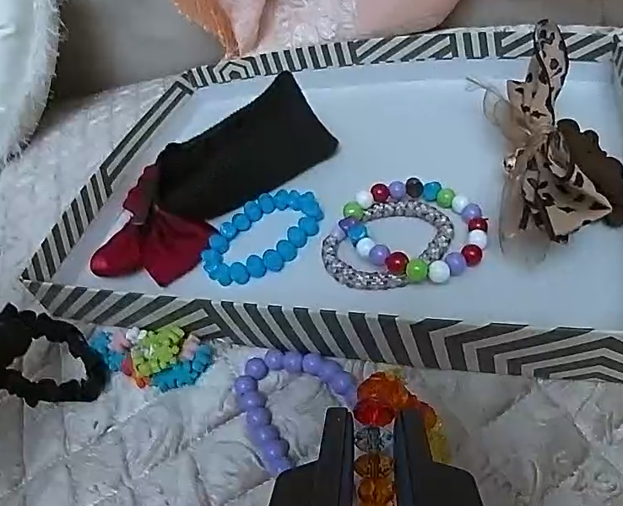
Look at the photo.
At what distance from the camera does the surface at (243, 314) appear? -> approx. 20.5 centimetres
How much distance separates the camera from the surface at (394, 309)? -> approx. 22.0 centimetres
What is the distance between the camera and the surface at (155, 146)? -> approx. 37.9 centimetres
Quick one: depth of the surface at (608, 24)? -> approx. 35.2 centimetres
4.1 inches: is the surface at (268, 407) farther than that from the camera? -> yes
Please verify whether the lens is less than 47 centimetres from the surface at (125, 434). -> yes
